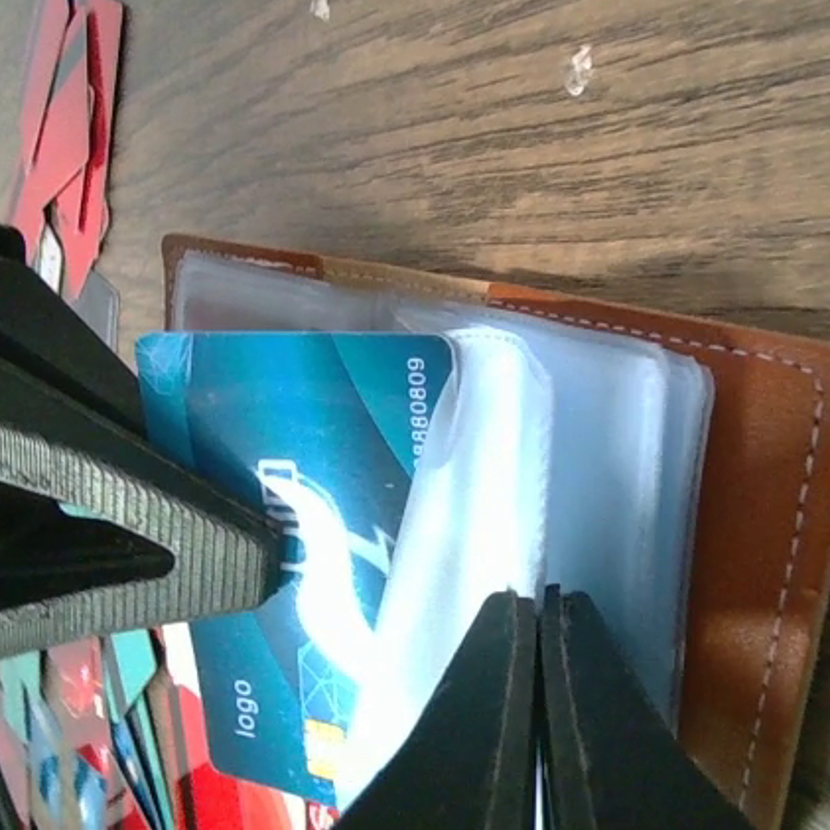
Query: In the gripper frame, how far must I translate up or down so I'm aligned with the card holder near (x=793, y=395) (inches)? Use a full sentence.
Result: In the wrist camera image, the vertical offset of the card holder near (x=793, y=395) from the gripper's pointing line is 1.3in up.
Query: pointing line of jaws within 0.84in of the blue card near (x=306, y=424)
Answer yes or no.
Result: No
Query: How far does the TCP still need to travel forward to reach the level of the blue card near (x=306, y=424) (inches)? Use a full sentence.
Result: The approach depth from the fingertips to the blue card near (x=306, y=424) is about 1.3in.
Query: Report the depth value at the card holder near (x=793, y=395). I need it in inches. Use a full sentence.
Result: Measured from the camera, the card holder near (x=793, y=395) is 3.3in away.
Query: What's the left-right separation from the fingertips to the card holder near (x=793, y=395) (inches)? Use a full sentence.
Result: In the left-right direction, the card holder near (x=793, y=395) is displaced from the claw by 1.1in right.
